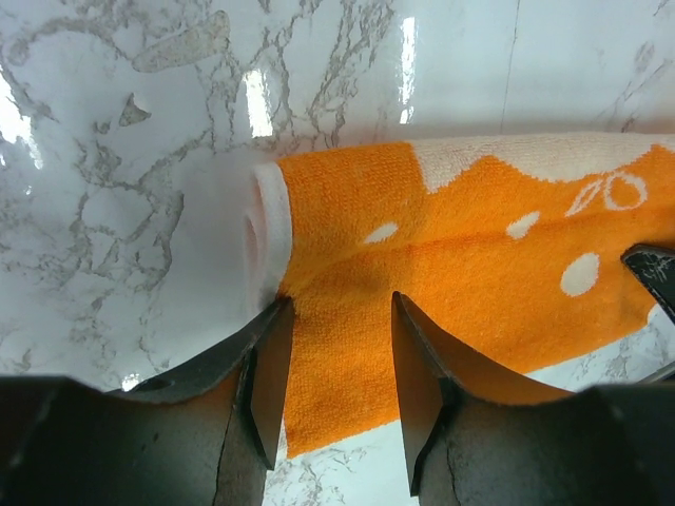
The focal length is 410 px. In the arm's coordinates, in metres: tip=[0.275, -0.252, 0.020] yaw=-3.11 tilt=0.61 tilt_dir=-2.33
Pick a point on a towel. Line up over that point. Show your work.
Towel: at (502, 232)
Where the gripper would land: (338, 306)
Offset right in the image ≈ 0.073 m
Offset up in the image ≈ 0.016 m
Image right, in the arm's axes = (cos(yaw), sin(yaw)) = (cos(-3.11), sin(-3.11)) = (-1.000, -0.032)
Image up, in the arm's axes = (-sin(yaw), cos(yaw)) = (0.032, -1.000)
Move = offset right × image right + offset up × image up = 0.073 × (-1.000, -0.032) + 0.016 × (0.032, -1.000) = (-0.072, -0.018) m
Goal = tip + move = (0.275, -0.252) + (-0.072, -0.018) = (0.203, -0.270) m
Distance to move = √((-0.072)² + (-0.018)²) = 0.074 m
Lined up before moving (within 0.02 m)? 0.074 ≥ 0.02, so no
